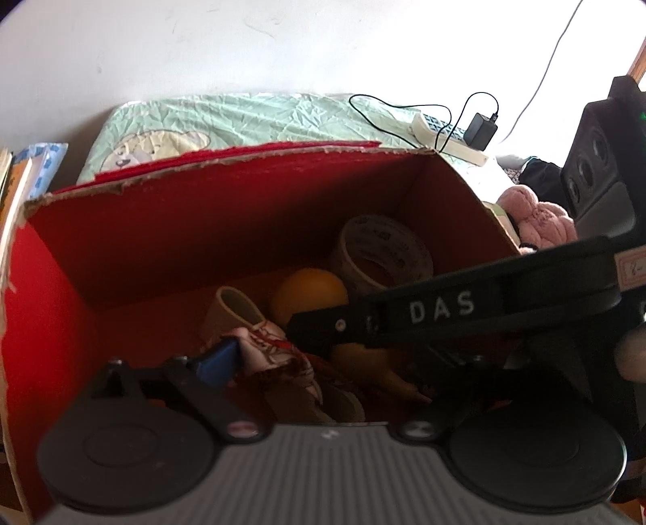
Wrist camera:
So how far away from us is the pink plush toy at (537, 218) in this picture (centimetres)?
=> It's about 30 centimetres away.
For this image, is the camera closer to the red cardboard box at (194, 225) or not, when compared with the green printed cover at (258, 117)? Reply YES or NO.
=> YES
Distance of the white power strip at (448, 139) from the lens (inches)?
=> Estimated at 19 inches.
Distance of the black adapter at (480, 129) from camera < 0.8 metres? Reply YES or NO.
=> YES
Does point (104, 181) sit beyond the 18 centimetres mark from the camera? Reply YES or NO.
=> NO
